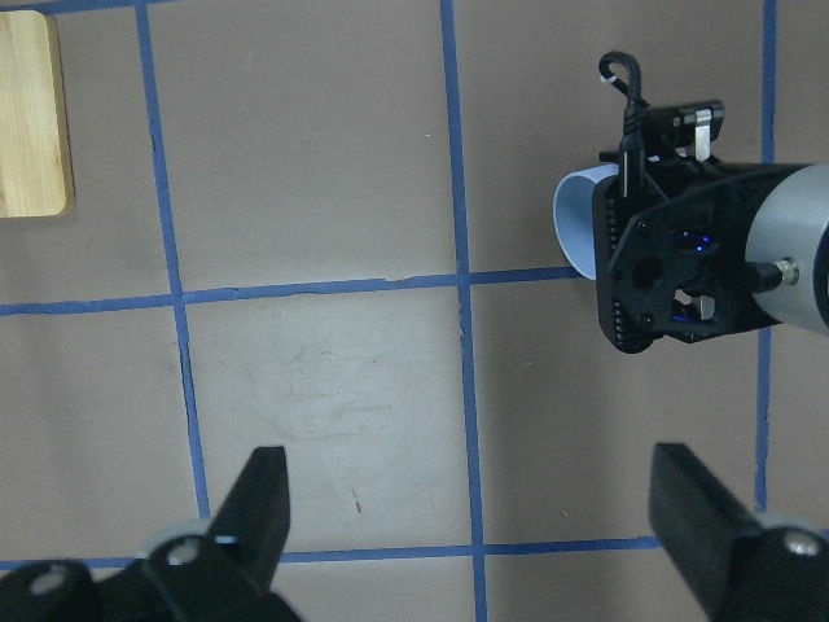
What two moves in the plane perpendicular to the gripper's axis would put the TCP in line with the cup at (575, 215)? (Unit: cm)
right: 9 / up: 5
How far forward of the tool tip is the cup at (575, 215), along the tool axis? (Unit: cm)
30
